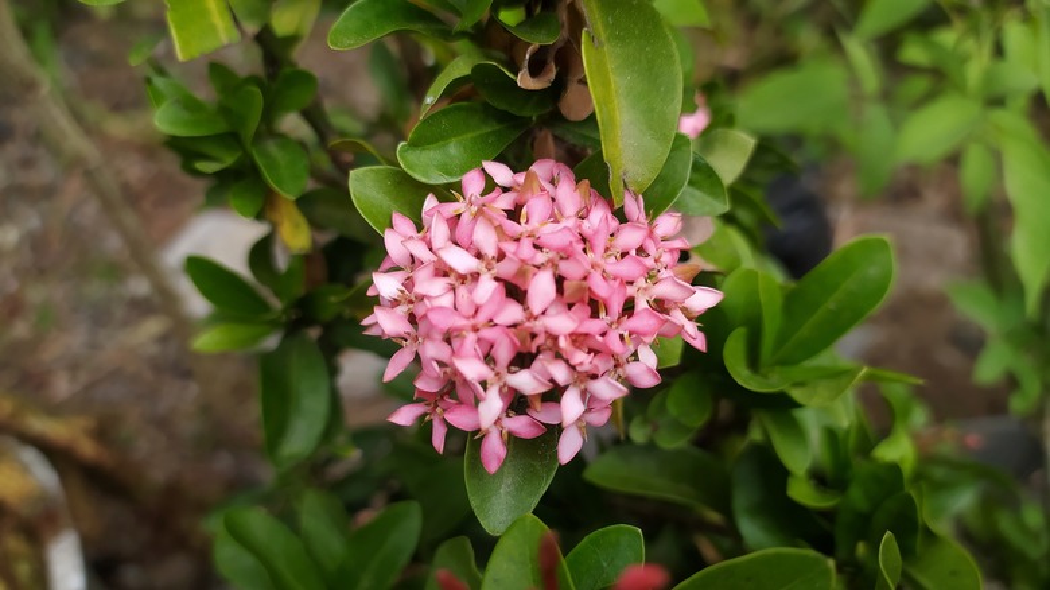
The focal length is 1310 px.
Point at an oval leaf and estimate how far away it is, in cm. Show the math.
Location: (294, 399)
Edges: (291, 465), (298, 333)
Size in pixels = sqrt((298 - 291)^2 + (465 - 333)^2) = 132 px
Physical size: about 4.1 cm
Distance = focal length * physical size / size in pixels = 1310 * 4.1 / 132 = 40.7 cm
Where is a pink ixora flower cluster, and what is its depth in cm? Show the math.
Location: (531, 306)
Edges: (369, 333), (695, 271)
Size in pixels = sqrt((695 - 369)^2 + (333 - 271)^2) = 332 px
Physical size: about 8.1 cm
Distance = focal length * physical size / size in pixels = 1310 * 8.1 / 332 = 32.0 cm
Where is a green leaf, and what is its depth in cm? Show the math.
Location: (662, 476)
Edges: (588, 465), (727, 485)
Size in pixels = sqrt((727 - 588)^2 + (485 - 465)^2) = 140 px
Physical size: about 4.3 cm
Distance = focal length * physical size / size in pixels = 1310 * 4.3 / 140 = 40.2 cm
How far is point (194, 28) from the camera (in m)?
0.36
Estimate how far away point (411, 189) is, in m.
0.35
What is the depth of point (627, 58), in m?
0.34
